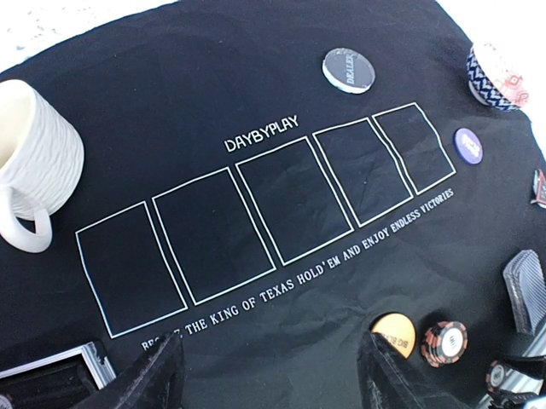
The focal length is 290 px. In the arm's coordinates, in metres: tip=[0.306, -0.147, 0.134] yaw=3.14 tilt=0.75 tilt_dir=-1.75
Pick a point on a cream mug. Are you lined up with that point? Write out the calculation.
Cream mug: at (40, 145)
Where the gripper would land if it went straight down: (246, 313)
Gap right in the picture ≈ -0.157 m
Gap up in the picture ≈ 0.109 m
Picture right, in the arm's axes = (cos(yaw), sin(yaw)) = (cos(3.14), sin(3.14)) = (-1.000, 0.002)
Picture up, in the arm's axes = (-sin(yaw), cos(yaw)) = (-0.002, -1.000)
Move = gap right × picture right + gap up × picture up = -0.157 × (-1.000, 0.002) + 0.109 × (-0.002, -1.000) = (0.157, -0.109) m
Target = tip + move = (0.306, -0.147) + (0.157, -0.109) = (0.463, -0.256) m
Length of the move = √(0.157² + (-0.109)²) = 0.191 m
Lined up (within 0.02 m)? 0.191 ≥ 0.02, so no
